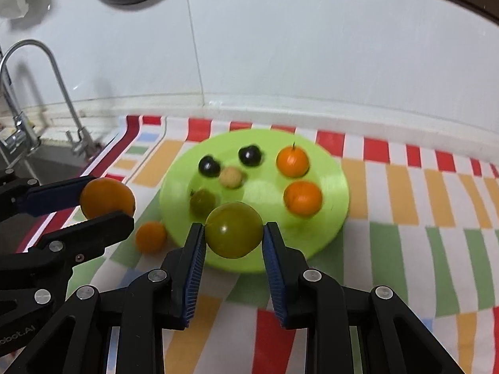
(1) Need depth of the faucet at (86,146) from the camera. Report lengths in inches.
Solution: 15.7in
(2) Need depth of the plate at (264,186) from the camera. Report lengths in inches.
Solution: 11.6in
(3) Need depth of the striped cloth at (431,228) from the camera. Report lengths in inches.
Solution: 8.4in
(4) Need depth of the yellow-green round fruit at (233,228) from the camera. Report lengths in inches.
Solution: 4.4in
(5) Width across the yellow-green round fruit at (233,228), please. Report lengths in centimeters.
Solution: 2.9cm
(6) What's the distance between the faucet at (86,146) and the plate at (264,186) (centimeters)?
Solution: 33.7cm
